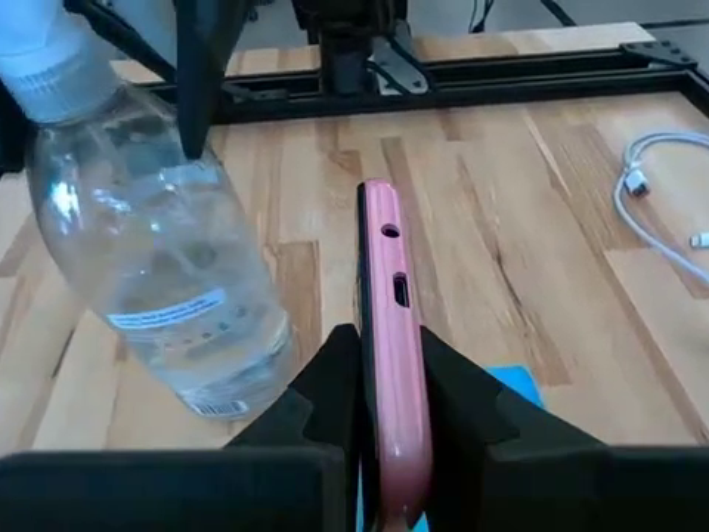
Depth to the spot at (520, 215), please.
Answer:
about 16 inches
Can you see whether the phone at (389, 325) or the bottle at (158, 274) is farther from the camera?
Answer:
the bottle
Which is further into the scene, the spot at (429, 321) or the spot at (454, 225)?
Answer:
the spot at (454, 225)
What is the Euclidean distance between the phone at (389, 325) and the bottle at (158, 274)?
Answer:
about 5 inches
Depth check: which is nearer the camera, the spot at (15, 33) or the spot at (375, 65)?
Answer:
the spot at (15, 33)
